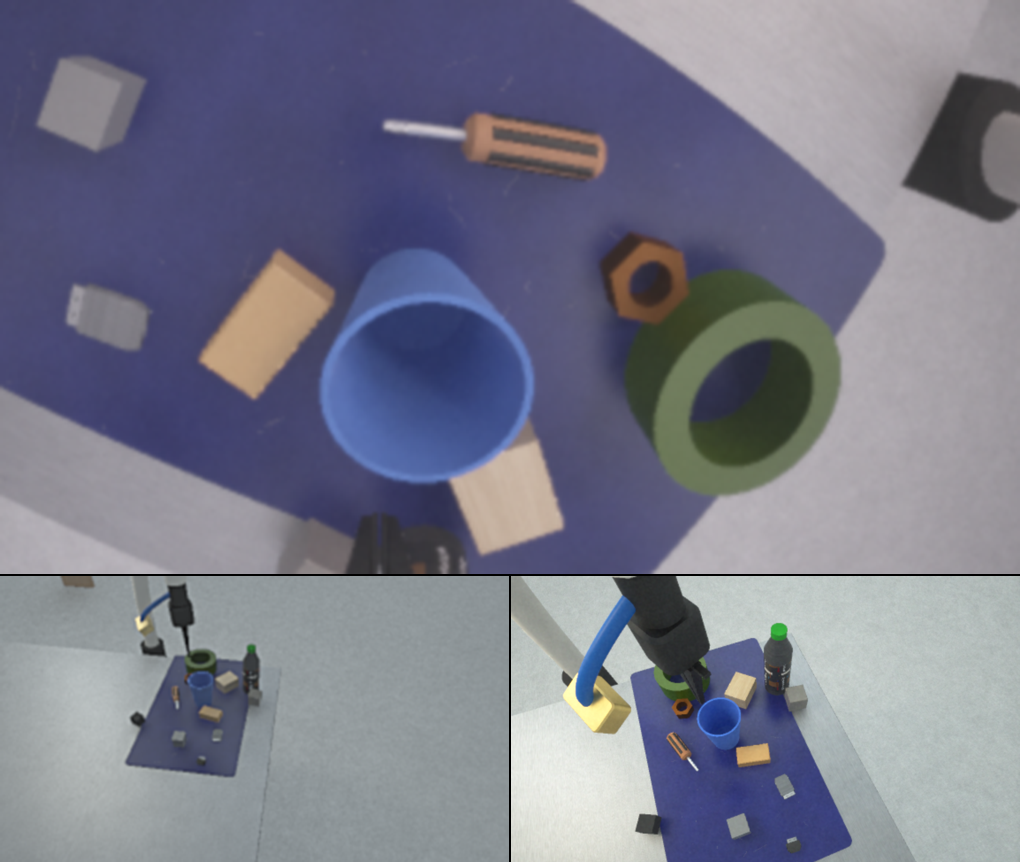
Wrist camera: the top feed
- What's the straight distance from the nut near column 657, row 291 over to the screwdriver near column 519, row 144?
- 10.8 centimeters.
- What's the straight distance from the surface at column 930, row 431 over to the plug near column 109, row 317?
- 192.6 centimeters.
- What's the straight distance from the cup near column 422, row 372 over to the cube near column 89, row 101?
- 19.9 centimeters.
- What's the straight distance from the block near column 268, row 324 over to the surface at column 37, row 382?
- 15.3 centimeters.
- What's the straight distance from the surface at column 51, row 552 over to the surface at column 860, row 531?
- 216.1 centimeters.
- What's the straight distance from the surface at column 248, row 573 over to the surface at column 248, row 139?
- 27.0 centimeters.
